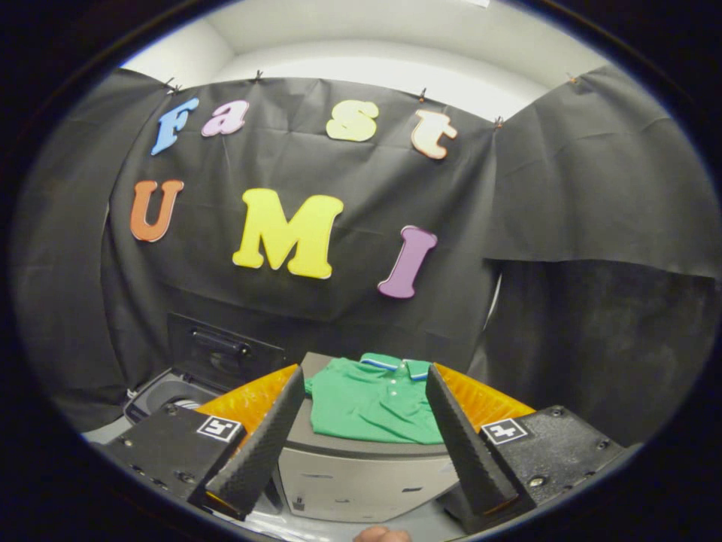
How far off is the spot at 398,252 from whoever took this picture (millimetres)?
Approximately 836 millimetres.

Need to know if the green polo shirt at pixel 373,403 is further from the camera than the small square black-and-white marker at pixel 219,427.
Yes

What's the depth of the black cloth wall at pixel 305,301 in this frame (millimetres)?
Roughly 831 millimetres from the viewpoint.

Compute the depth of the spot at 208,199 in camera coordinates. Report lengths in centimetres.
It's 77 centimetres away.

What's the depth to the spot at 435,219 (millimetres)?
I'd say 827 millimetres.

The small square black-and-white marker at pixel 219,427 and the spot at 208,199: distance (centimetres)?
About 98 centimetres apart.

